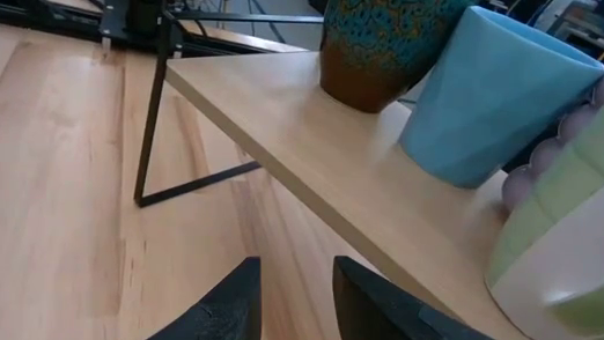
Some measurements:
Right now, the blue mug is 19.9 centimeters from the gripper tips.
